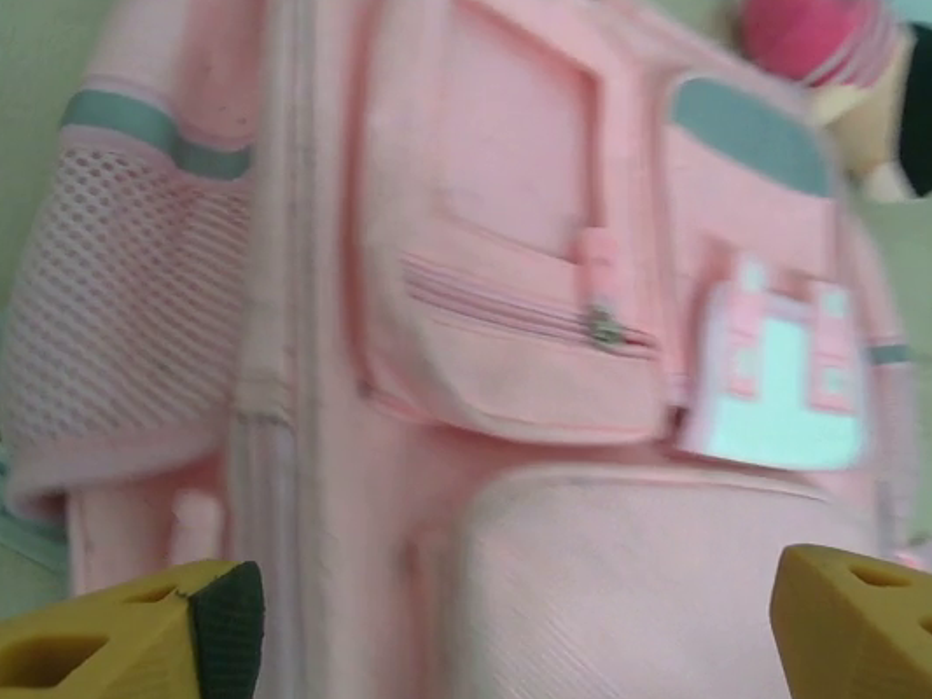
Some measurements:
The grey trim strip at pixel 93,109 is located 16 cm from the end effector's fingertips.
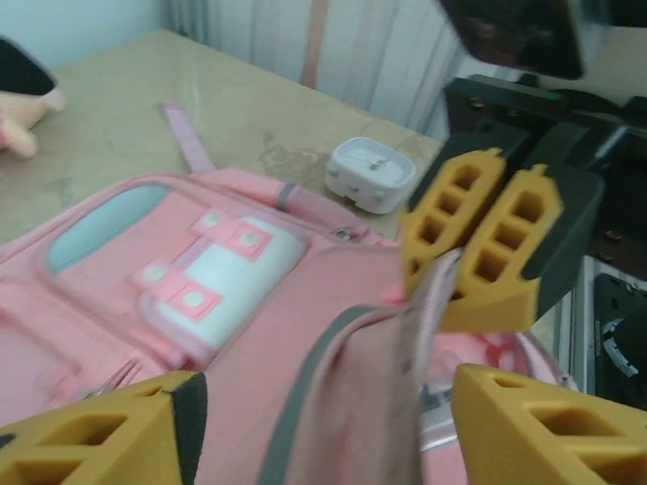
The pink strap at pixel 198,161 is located 42 cm from the end effector's fingertips.
